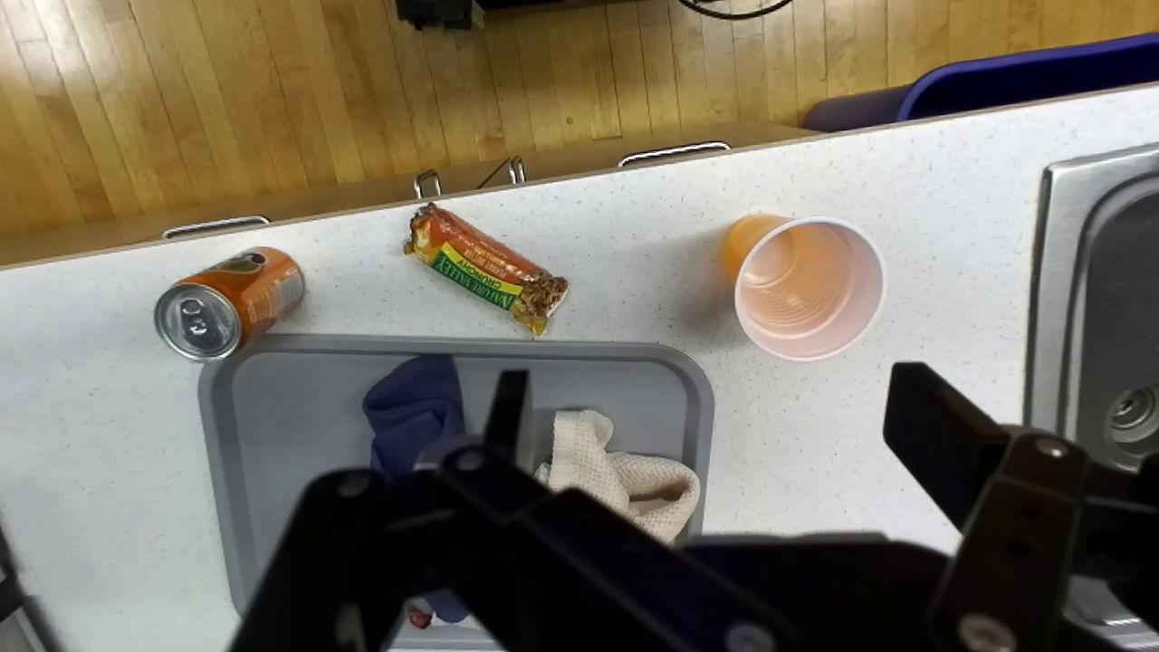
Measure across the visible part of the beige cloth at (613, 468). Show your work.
Actual span ≈ 12.8 cm
Opposite edges: (553, 441), (695, 506)
Span in the image = √((695 − 553)² + (506 − 441)²) = 156 px
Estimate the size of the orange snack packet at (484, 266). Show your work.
Actual span ≈ 12.3 cm
Opposite edges: (410, 222), (554, 308)
Span in the image = √((554 − 410)² + (308 − 222)²) = 168 px
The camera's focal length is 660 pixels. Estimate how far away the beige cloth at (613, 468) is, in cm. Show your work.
Distance = focal length × actual span ÷ span in the image = 660 × 12.8 ÷ 156 = 54.2 cm
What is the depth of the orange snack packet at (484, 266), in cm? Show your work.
Distance = focal length × actual span ÷ span in the image = 660 × 12.3 ÷ 168 = 48.3 cm
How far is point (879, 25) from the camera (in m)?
1.188
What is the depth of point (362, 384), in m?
0.541
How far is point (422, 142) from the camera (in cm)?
126.9
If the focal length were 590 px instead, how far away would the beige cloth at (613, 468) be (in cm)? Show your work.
Distance = focal length × actual span ÷ span in the image = 590 × 12.8 ÷ 156 = 48.4 cm
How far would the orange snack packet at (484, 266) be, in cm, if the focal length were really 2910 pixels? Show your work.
Distance = focal length × actual span ÷ span in the image = 2910 × 12.3 ÷ 168 = 213.1 cm
